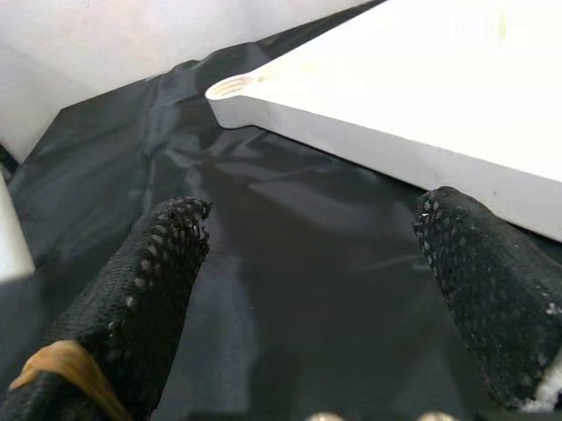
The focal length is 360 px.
Prompt: the corner socket at (233,85) or point (267,311) nearer to camera
Answer in a sentence.
Response: The corner socket at (233,85) and point (267,311) differ in depth, and the closer of them is point (267,311).

Prompt: point (233,178) or point (249,39) nearer to camera
Answer in a sentence.
Response: Point (233,178) and point (249,39) differ in depth, and the closer of them is point (233,178).

Prompt: point (83,246) or point (246,355) nearer to camera
Answer in a sentence.
Response: Point (83,246) and point (246,355) differ in depth, and the closer of them is point (246,355).

